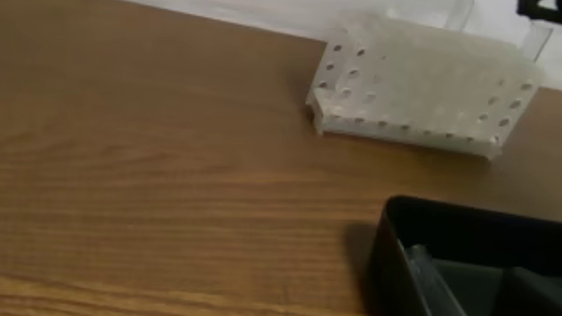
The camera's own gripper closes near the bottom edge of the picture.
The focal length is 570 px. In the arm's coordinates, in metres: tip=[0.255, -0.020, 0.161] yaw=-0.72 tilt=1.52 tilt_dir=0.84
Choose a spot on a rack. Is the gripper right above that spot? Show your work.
Rack: pixel (424, 90)
Where the gripper would land: below the picture
Error right in the picture ≈ 0.201 m
Error up in the picture ≈ 0.360 m
Picture right, in the arm's axes = (cos(yaw), sin(yaw)) = (cos(-0.72), sin(-0.72)) = (0.752, -0.659)
Picture up, in the arm's axes = (-sin(yaw), cos(yaw)) = (0.659, 0.752)
Move = error right * picture right + error up * picture up = 0.201 * (0.752, -0.659) + 0.360 * (0.659, 0.752) = (0.388, 0.138) m
New position = tip + move = (0.255, -0.020) + (0.388, 0.138) = (0.643, 0.118) m
Length of the move = sqrt(0.388^2 + 0.138^2) = 0.412 m
Lined up (within 0.02 m)? 0.412 >= 0.02, so no
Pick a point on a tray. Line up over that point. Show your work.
Tray: pixel (492, 236)
Where the gripper would land: below the picture
Error right in the picture ≈ 0.219 m
Error up in the picture ≈ 0.220 m
Picture right, in the arm's axes = (cos(yaw), sin(yaw)) = (cos(-0.72), sin(-0.72)) = (0.752, -0.659)
Picture up, in the arm's axes = (-sin(yaw), cos(yaw)) = (0.659, 0.752)
Move = error right * picture right + error up * picture up = 0.219 * (0.752, -0.659) + 0.220 * (0.659, 0.752) = (0.310, 0.021) m
New position = tip + move = (0.255, -0.020) + (0.310, 0.021) = (0.565, 0.001) m
Length of the move = sqrt(0.310^2 + 0.021^2) = 0.311 m
Already lined up (within 0.02 m)? 0.311 >= 0.02, so no
